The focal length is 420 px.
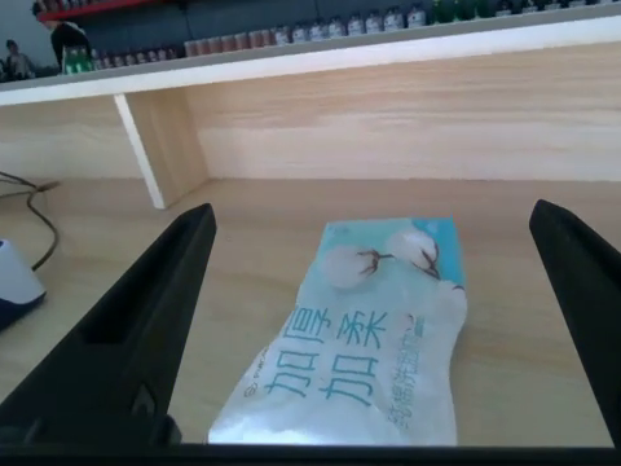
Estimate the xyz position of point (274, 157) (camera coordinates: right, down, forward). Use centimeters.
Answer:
(-4.5, -10.1, 57.8)

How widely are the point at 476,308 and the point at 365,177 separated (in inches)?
10.31

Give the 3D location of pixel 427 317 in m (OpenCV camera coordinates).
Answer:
(0.066, 0.048, 0.234)

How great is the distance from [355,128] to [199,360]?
31.1 cm

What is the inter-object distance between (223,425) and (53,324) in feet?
0.882

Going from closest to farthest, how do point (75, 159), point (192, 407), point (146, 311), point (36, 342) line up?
1. point (146, 311)
2. point (192, 407)
3. point (36, 342)
4. point (75, 159)

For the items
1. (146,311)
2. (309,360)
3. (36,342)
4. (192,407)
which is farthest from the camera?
(36,342)

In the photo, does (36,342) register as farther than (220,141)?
No

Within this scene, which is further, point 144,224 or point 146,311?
point 144,224

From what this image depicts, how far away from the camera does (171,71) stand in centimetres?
45.8

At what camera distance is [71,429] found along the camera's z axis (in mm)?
63

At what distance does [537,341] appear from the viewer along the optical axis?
0.894ft

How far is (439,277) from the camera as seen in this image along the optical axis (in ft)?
0.862

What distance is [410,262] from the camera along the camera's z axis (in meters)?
0.268

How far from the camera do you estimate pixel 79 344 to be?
3.04 inches

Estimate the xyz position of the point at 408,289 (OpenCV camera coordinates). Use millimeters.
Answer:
(59, 34, 249)

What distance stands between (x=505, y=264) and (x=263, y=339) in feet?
0.682

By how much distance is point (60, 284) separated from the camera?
18.32 inches

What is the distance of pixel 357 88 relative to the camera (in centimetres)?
47.2

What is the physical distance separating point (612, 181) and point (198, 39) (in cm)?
222.3

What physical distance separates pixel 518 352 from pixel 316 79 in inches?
14.18

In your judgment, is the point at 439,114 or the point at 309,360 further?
the point at 439,114

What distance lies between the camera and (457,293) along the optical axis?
256mm
